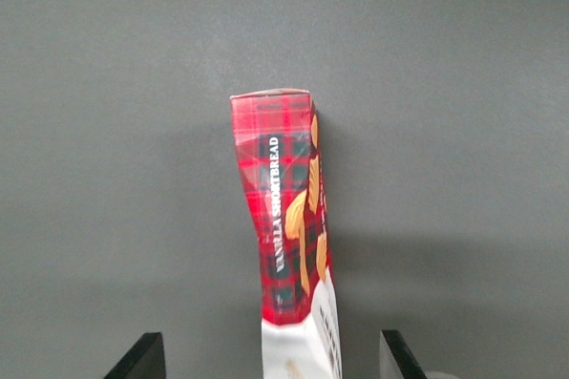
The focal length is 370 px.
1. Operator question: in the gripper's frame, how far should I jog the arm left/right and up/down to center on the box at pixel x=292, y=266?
Right by 1.0 cm / up by 2.0 cm
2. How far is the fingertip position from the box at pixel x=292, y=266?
About 4.0 cm
